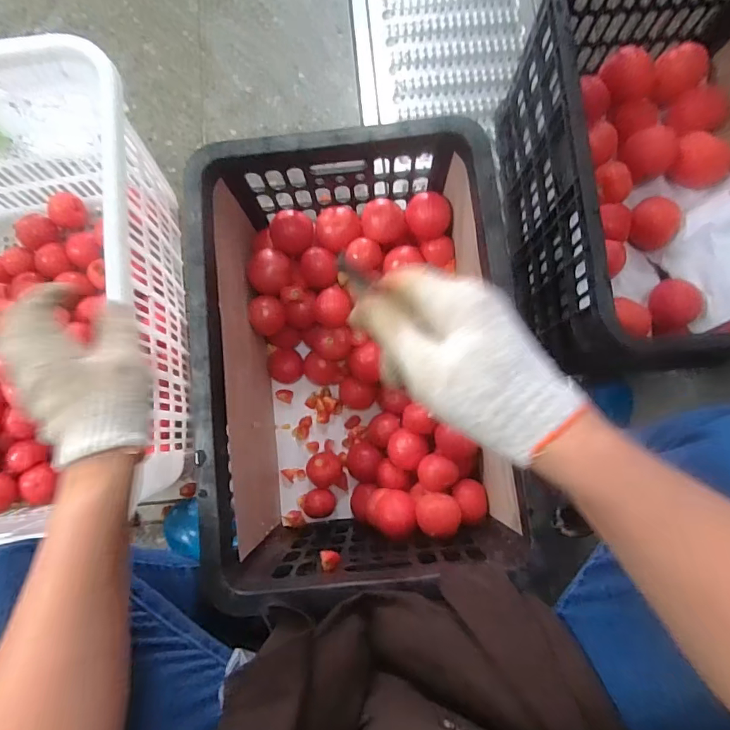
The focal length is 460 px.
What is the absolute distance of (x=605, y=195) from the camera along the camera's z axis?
2.451ft

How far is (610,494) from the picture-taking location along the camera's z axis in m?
0.220

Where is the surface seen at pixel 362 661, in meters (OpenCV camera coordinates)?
(-0.003, 0.266, 0.417)

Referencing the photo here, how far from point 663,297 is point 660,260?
102mm

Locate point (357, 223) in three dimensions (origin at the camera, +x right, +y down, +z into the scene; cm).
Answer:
(-1.2, -21.5, 68.9)

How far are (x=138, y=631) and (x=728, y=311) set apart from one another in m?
0.892

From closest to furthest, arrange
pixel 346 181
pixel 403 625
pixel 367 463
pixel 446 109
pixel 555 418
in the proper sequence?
pixel 555 418 → pixel 403 625 → pixel 346 181 → pixel 367 463 → pixel 446 109

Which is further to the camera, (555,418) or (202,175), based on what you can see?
(202,175)

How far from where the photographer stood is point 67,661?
0.280 metres

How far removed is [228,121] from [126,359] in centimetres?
77.3

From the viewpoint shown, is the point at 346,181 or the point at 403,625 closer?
the point at 403,625

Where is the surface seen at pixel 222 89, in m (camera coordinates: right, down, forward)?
(-0.292, -0.563, 0.919)

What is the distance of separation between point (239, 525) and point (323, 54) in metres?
0.922

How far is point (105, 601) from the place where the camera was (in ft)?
0.984

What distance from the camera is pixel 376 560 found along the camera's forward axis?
21.30 inches

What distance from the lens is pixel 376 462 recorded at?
0.715m

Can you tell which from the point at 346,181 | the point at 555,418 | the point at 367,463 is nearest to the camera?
the point at 555,418

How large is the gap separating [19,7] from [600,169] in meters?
1.251

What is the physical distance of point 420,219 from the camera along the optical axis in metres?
0.669

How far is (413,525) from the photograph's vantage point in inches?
24.16

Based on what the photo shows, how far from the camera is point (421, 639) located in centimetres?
40.5

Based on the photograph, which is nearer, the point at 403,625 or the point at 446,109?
the point at 403,625

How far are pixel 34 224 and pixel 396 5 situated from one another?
856mm
